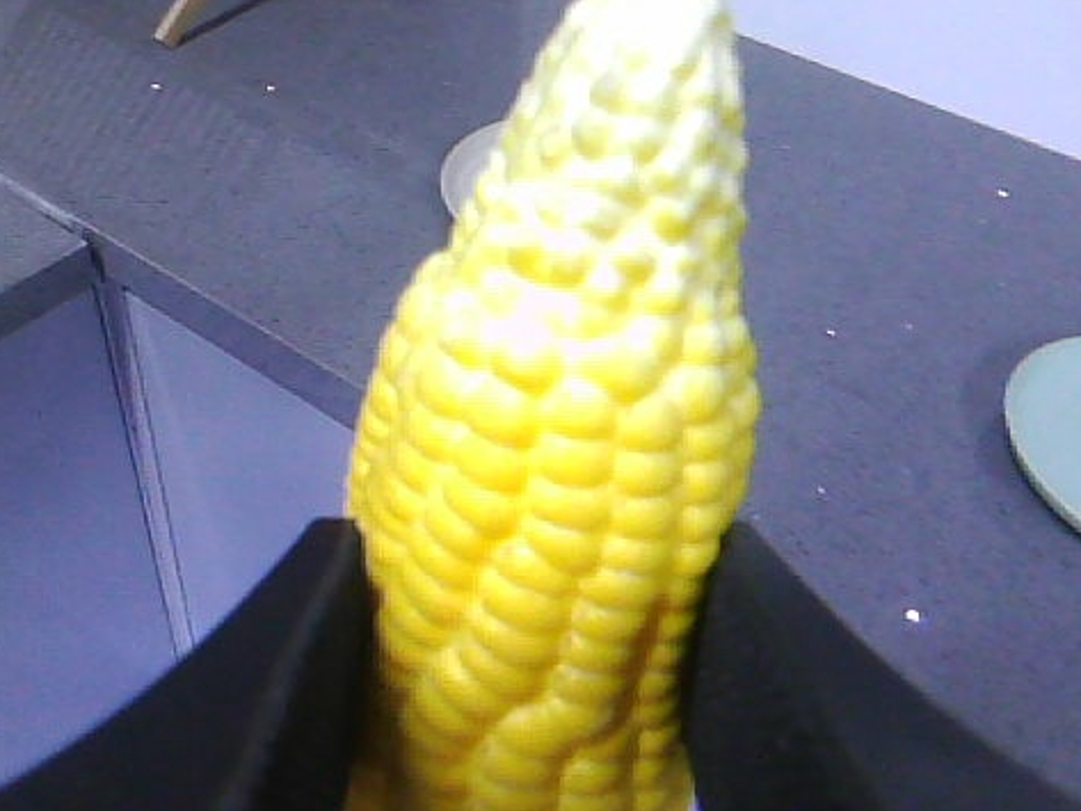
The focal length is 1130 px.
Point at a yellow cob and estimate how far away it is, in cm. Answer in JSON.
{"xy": [551, 453], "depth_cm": 9.7}
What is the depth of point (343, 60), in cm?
102.0
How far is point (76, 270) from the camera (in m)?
0.822
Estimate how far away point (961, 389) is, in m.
0.756
